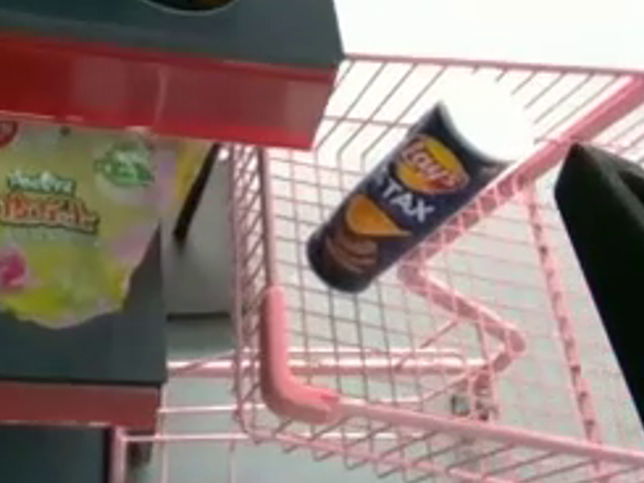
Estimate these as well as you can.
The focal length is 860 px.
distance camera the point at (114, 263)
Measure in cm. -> 67.5
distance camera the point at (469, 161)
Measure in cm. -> 59.6
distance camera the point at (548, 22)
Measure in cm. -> 214.9
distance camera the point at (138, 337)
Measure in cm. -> 74.9
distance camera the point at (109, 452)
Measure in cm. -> 108.1
